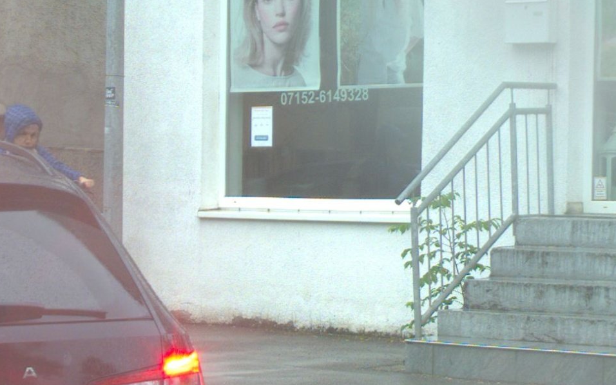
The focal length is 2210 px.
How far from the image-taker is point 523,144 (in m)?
15.0

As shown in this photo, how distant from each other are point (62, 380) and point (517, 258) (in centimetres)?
861

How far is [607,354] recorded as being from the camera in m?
12.6

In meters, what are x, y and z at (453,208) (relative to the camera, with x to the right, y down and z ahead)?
(0.93, 0.10, 14.15)

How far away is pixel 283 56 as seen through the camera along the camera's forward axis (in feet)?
55.0

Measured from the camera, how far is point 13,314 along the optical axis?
18.1 ft

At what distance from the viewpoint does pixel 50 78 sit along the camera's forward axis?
66.5 ft

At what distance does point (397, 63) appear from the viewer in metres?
16.0

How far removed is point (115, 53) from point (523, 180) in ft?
23.0

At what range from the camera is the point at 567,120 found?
14631mm

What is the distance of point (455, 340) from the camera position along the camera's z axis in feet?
44.1

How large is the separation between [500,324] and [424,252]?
2.24m

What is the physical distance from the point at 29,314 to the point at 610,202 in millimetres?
9615

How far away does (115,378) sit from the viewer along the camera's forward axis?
553 cm

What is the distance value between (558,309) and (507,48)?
239cm

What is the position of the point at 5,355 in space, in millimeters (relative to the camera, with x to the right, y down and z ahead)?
(-746, 397, 5448)

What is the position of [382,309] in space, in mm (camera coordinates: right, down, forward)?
(530, 832, 15789)

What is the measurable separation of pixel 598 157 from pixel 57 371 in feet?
31.7
